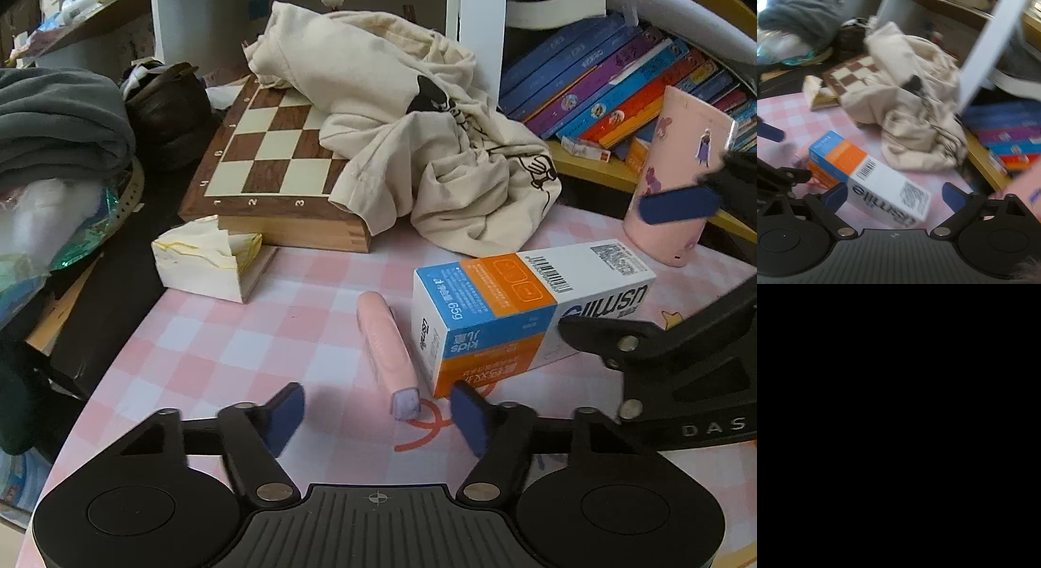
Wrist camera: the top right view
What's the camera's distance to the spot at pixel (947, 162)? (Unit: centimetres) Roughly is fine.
Depth: 26cm.
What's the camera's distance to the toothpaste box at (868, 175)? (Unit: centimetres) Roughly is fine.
Depth: 17cm.
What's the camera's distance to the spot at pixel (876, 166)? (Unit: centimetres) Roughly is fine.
Depth: 18cm.
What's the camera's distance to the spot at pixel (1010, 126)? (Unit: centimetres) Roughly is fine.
Depth: 29cm.
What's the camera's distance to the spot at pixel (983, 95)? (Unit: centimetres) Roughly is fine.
Depth: 33cm.
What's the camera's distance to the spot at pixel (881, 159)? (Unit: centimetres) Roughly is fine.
Depth: 26cm.
